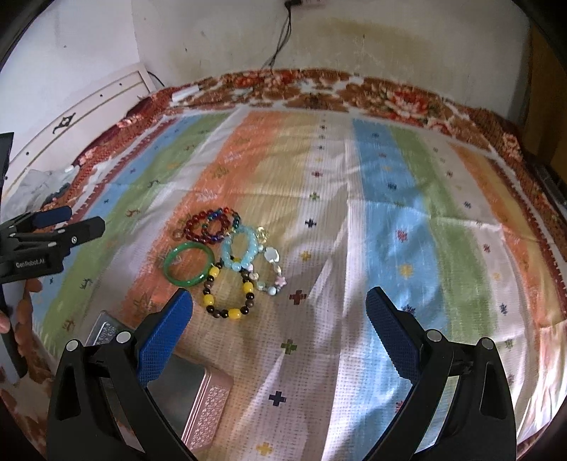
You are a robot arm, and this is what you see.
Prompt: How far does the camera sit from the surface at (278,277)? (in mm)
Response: 257

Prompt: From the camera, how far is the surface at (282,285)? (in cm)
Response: 25

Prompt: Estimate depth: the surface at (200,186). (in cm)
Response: 39

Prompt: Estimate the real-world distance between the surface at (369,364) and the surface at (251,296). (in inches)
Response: 6

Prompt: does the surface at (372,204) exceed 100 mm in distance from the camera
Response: yes

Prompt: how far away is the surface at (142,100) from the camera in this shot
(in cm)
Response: 83

